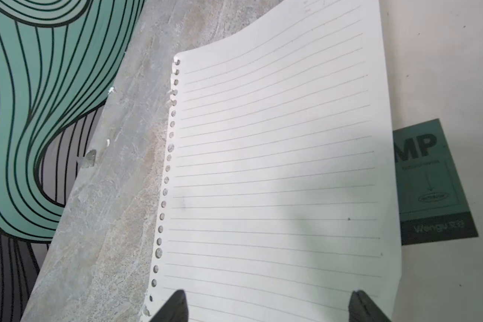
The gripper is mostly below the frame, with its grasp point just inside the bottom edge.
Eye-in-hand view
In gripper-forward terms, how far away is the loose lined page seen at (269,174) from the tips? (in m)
About 0.088 m.
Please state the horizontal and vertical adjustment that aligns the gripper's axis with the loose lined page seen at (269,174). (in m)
Right: 0.002 m and up: 0.004 m.
